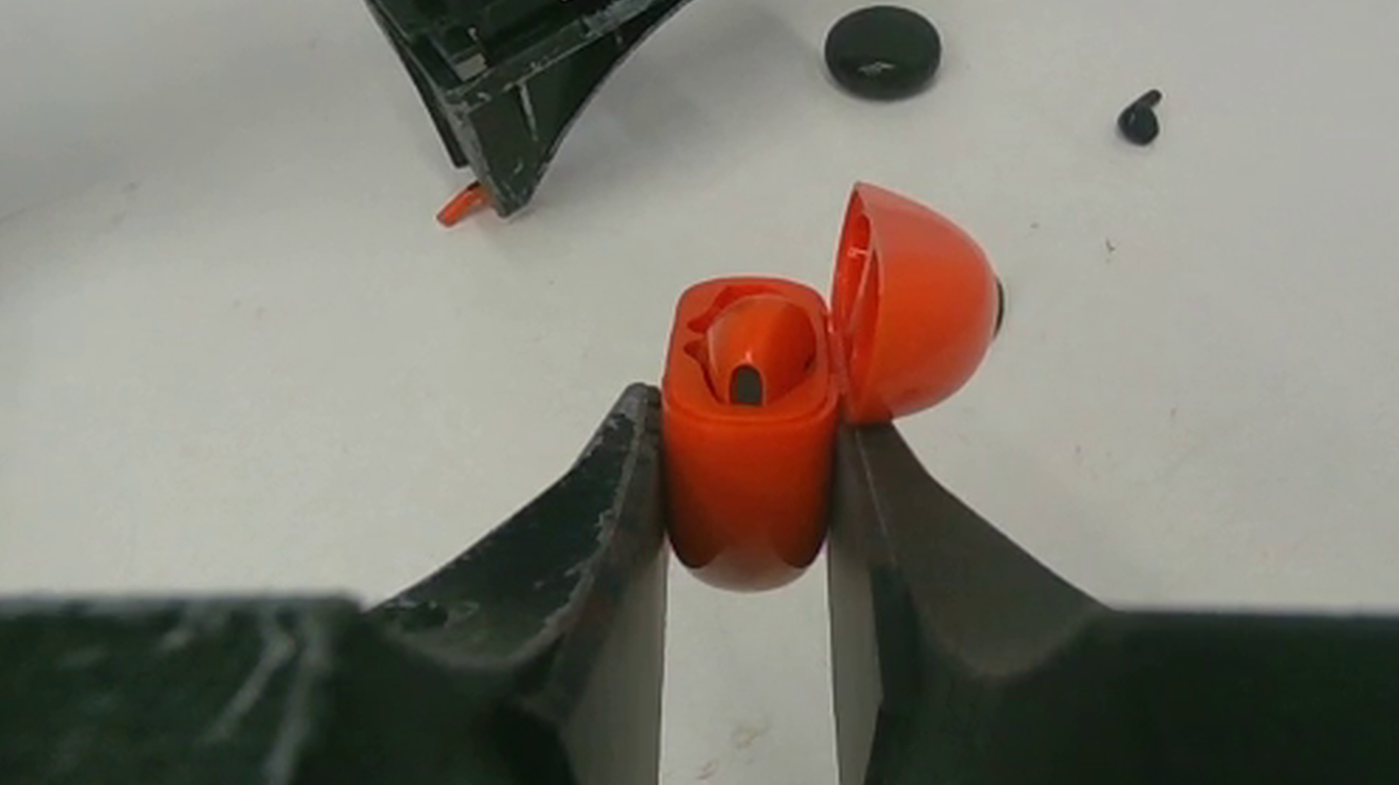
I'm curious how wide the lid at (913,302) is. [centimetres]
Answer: 1.9 centimetres or so.
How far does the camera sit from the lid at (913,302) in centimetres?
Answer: Somewhere near 11.9 centimetres.
